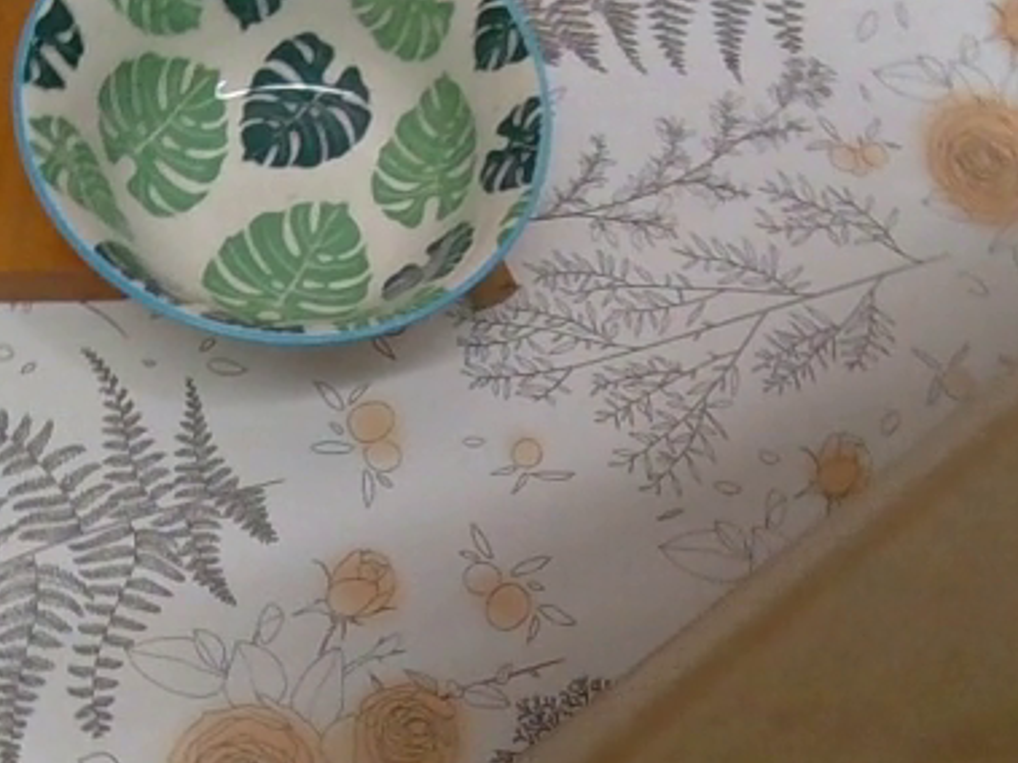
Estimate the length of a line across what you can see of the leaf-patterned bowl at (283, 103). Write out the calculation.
Physical size ≈ 12.2 cm
Edges: (14, 110), (549, 110)
Apparent size = 549 - 14 = 535 px
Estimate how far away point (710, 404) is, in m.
0.30
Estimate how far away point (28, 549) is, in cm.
26.5
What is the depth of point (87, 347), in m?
0.28
